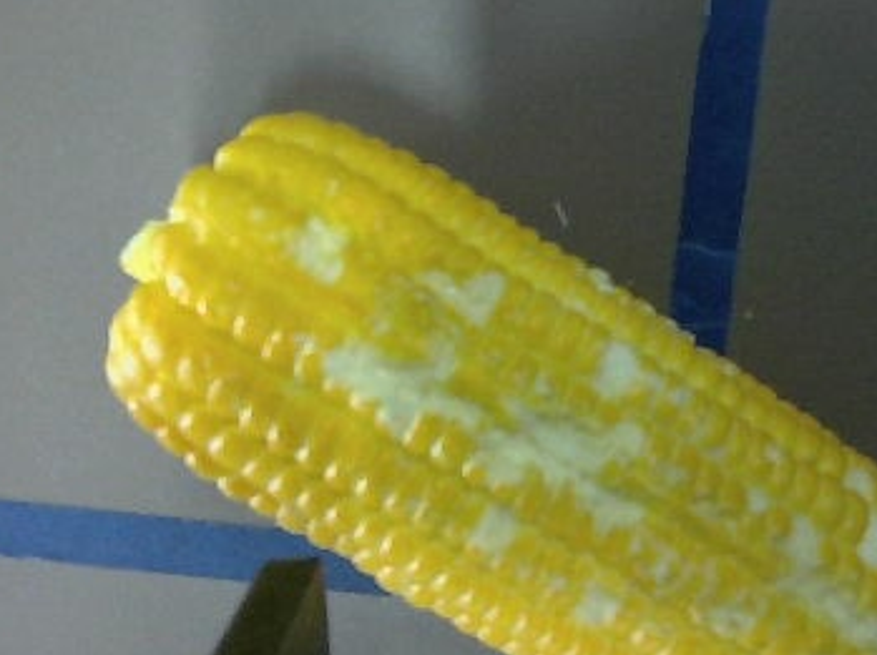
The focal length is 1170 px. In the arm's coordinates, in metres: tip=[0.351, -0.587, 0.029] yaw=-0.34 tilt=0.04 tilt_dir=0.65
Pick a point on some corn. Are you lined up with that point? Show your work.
Corn: pixel (576, 485)
Spot straight below the gripper: (672, 577)
Offset right in the picture: about -0.013 m
Offset up in the picture: about 0.018 m
Picture right, in the arm's axes = (cos(yaw), sin(yaw)) = (cos(-0.34), sin(-0.34)) = (0.943, -0.333)
Picture up, in the arm's axes = (-sin(yaw), cos(yaw)) = (0.333, 0.943)
Move = offset right * picture right + offset up * picture up = -0.013 * (0.943, -0.333) + 0.018 * (0.333, 0.943) = (-0.006, 0.021) m
Target = tip + move = (0.351, -0.587) + (-0.006, 0.021) = (0.345, -0.566) m
Distance to move = sqrt((-0.006)^2 + 0.021^2) = 0.022 m
Lined up (within 0.02 m)? 0.022 >= 0.02, so no
